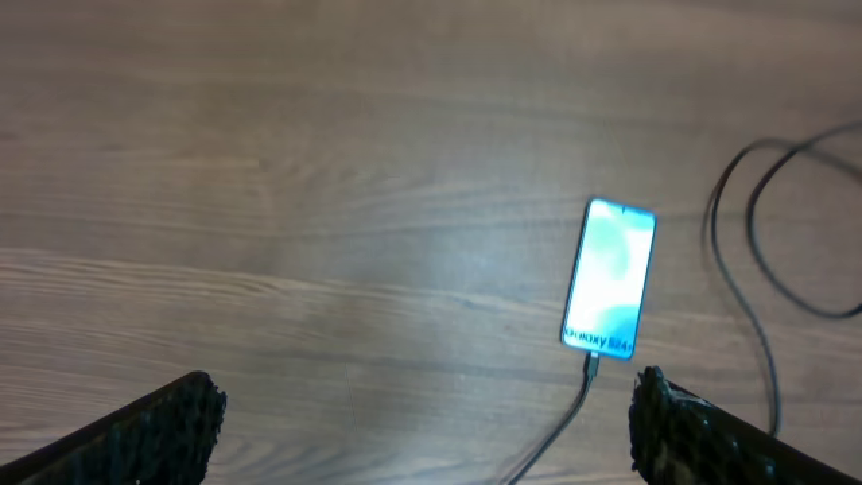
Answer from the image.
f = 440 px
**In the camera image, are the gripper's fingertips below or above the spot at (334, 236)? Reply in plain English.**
The gripper's fingertips appear below the spot at (334, 236) in the camera image.

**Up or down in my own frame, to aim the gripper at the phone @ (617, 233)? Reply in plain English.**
You'd move down.

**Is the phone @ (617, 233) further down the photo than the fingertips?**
No.

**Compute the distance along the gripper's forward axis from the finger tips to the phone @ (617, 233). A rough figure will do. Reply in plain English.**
Still 35 cm.

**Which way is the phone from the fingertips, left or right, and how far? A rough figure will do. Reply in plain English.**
Maybe 20 cm right.

